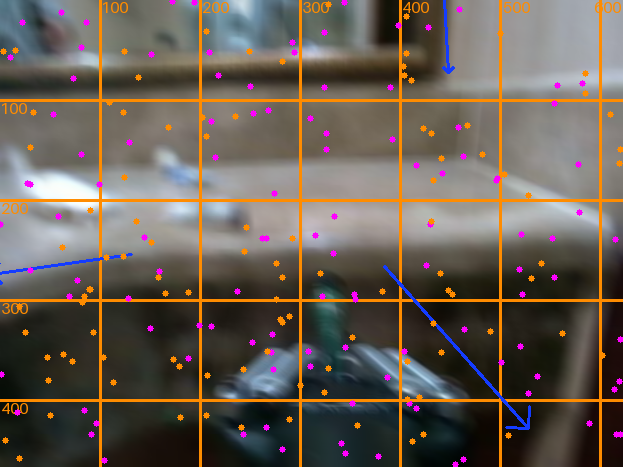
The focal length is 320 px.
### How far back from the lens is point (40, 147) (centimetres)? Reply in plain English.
Looks like 69.1 centimetres.

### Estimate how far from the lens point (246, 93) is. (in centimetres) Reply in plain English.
Around 66.6 centimetres.

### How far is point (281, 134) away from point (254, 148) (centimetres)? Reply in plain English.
Roughly 6.5 centimetres in a straight line.

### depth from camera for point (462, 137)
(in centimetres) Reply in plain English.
Depth: 70.1 centimetres.

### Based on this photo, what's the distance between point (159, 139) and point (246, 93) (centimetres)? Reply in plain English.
Somewhere around 21.2 centimetres.

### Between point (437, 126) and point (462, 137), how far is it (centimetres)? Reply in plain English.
It's about 6.1 centimetres.

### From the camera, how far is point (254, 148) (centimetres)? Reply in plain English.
70.1 centimetres or so.

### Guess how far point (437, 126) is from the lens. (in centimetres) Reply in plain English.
Approximately 69.6 centimetres.

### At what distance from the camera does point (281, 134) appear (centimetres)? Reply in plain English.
69.2 centimetres, roughly.

